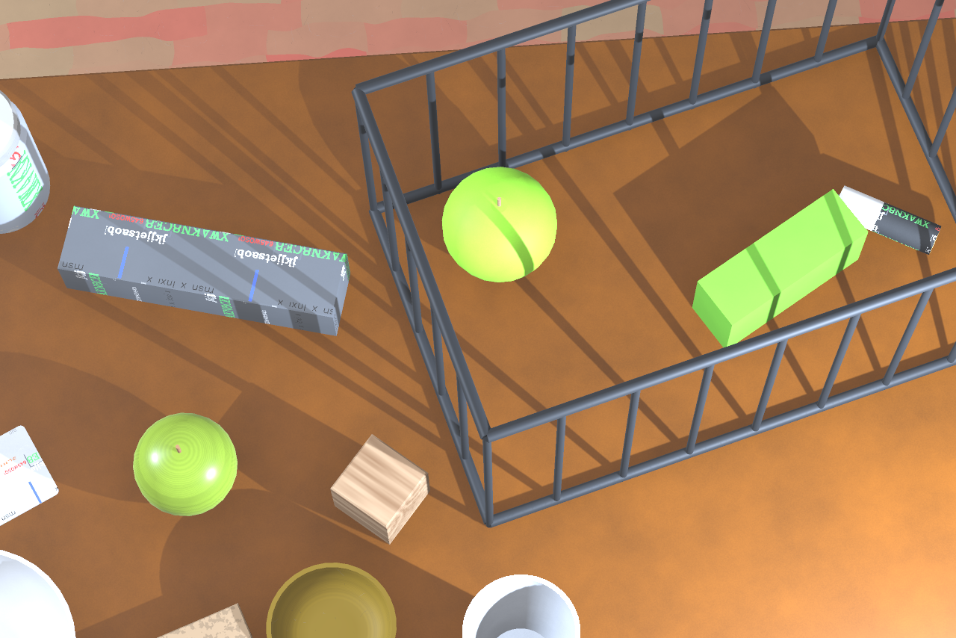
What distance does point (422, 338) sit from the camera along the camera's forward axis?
1.65 m

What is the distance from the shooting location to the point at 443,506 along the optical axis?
5.317ft

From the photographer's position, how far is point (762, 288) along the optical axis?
161.3cm

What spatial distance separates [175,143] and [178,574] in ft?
0.99

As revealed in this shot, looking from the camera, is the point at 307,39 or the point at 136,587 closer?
the point at 136,587

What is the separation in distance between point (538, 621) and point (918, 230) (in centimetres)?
36.6

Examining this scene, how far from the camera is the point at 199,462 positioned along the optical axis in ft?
5.16

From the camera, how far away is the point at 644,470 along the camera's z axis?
1.62 meters

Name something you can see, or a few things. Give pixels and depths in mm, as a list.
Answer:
- cube (380, 488): 1579 mm
- box (205, 270): 1635 mm

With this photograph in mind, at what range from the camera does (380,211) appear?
1.68 m

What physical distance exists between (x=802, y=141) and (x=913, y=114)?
7.7cm

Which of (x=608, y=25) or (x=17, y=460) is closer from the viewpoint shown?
(x=17, y=460)

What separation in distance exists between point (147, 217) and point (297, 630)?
0.30m

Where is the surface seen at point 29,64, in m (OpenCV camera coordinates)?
(-0.492, -0.279, 2.741)

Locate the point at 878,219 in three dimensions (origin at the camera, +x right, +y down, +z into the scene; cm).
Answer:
(26.6, -6.6, 166.2)

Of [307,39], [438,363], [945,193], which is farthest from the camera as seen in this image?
[307,39]

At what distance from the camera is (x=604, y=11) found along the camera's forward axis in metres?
1.51

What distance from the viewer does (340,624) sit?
1592 millimetres
